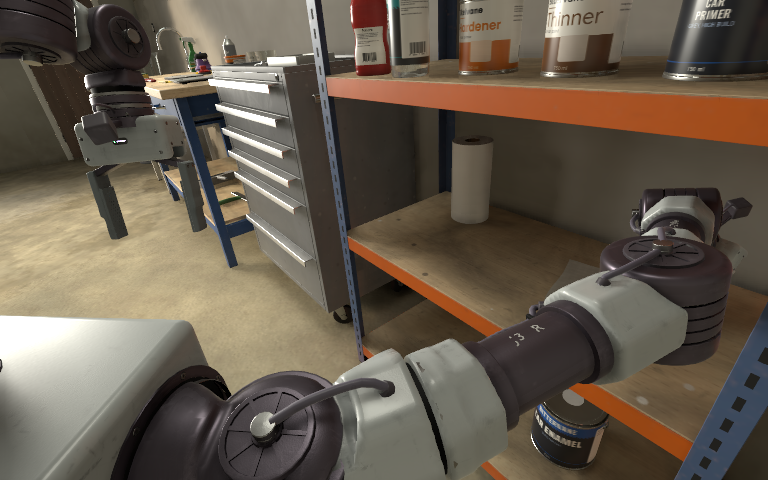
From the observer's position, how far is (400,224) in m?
1.116

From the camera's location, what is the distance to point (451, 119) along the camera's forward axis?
119.5cm

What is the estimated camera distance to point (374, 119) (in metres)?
1.232

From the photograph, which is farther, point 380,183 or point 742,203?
point 380,183

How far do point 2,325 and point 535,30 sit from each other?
41.96 inches

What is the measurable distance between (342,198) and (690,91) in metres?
0.807

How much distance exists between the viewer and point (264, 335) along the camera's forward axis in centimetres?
150.3

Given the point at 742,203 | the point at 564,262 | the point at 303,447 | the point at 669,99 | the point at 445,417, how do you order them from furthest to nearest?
the point at 564,262 → the point at 742,203 → the point at 669,99 → the point at 445,417 → the point at 303,447

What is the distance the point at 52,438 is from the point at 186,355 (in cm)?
8.4

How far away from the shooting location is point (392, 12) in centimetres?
66.3

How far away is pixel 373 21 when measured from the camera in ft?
2.454

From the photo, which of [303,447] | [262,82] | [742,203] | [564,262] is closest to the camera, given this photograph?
[303,447]

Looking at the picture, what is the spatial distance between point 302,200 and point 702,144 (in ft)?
3.325

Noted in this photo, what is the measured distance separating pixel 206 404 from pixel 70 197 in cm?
400.6

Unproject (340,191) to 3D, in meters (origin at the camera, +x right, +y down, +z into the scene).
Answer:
(-0.118, -0.131, 1.006)

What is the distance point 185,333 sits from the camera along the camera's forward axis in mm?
273

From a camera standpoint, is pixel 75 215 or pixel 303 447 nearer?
pixel 303 447

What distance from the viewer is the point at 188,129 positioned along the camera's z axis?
164.4cm

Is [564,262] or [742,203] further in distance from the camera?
[564,262]

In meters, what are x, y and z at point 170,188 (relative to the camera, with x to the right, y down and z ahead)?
(-1.665, -0.402, 2.901)

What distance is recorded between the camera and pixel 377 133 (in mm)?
1258

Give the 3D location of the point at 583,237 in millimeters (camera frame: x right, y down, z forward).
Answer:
(520, -7, 969)

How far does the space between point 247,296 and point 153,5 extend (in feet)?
11.892
